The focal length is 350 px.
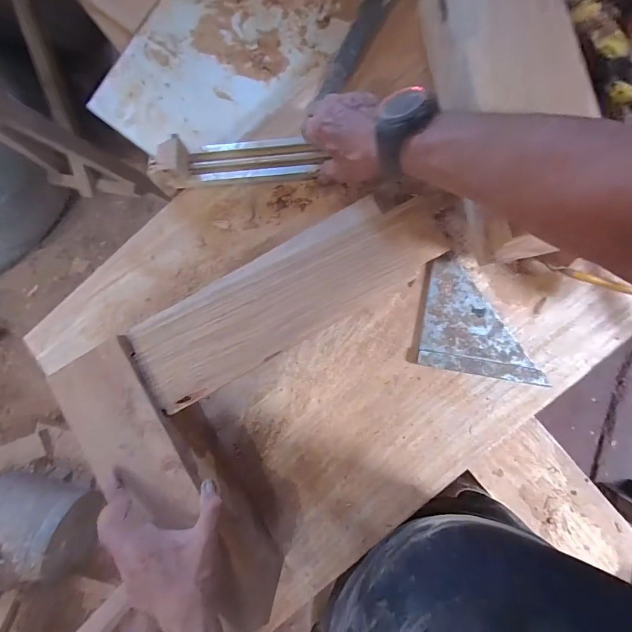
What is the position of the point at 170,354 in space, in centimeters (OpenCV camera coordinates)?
(-16.9, 4.5, 40.1)

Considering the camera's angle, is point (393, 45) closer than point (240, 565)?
No

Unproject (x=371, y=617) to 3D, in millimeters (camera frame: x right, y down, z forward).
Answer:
(47, 255, 292)

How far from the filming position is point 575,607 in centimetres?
18.0

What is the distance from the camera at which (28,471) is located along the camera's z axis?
1.189 metres

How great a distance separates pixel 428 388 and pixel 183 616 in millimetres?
359

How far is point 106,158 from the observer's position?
41.83 inches

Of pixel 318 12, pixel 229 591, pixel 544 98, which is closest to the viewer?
pixel 544 98

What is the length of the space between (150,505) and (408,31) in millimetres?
660

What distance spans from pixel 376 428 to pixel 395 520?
12.5 centimetres

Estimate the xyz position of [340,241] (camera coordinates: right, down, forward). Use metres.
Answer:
(0.028, -0.086, 0.400)

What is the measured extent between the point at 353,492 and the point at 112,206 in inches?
53.48

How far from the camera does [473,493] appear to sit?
0.509 meters

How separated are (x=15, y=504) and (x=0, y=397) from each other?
0.453 meters

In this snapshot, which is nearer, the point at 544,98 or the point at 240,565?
the point at 544,98

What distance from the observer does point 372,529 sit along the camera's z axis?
0.466 m

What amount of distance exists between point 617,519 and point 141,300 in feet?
2.441

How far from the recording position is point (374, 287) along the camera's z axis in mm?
401

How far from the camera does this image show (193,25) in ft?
1.739

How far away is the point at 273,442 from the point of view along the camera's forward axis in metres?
0.479

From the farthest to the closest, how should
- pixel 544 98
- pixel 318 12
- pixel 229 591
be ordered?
pixel 318 12
pixel 229 591
pixel 544 98

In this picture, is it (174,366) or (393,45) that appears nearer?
(174,366)

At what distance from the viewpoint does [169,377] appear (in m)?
0.401
